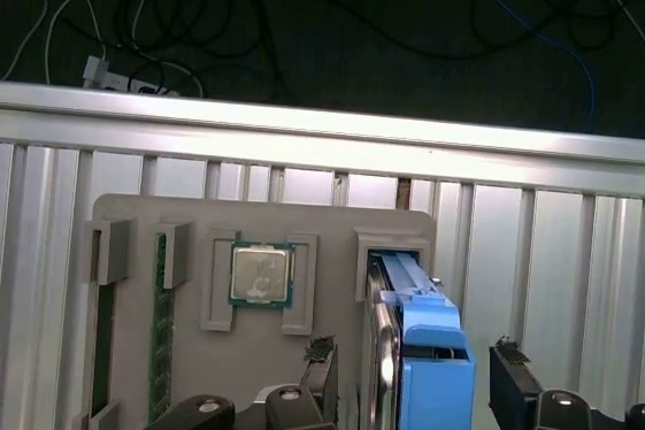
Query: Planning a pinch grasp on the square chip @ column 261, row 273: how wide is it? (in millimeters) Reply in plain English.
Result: I'd estimate 34 mm.
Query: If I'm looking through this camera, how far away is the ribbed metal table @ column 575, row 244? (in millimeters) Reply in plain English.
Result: Close to 289 mm.
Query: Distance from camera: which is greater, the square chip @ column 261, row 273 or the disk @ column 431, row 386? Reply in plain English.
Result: I think the square chip.
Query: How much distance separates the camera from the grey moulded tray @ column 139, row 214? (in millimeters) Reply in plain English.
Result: I'd estimate 270 mm.
